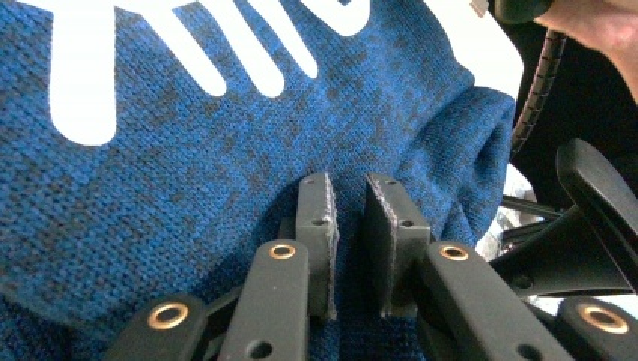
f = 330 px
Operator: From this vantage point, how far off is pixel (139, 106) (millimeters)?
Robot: Around 71 mm.
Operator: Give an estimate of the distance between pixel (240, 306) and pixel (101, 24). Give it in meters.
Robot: About 0.063 m, straight-line.
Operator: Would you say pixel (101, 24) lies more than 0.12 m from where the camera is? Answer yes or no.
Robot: No.
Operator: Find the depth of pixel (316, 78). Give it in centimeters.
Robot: 12.1 cm, roughly.
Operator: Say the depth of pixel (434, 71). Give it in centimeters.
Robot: About 18.5 cm from the camera.
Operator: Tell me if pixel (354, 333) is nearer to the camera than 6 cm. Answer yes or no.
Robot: No.
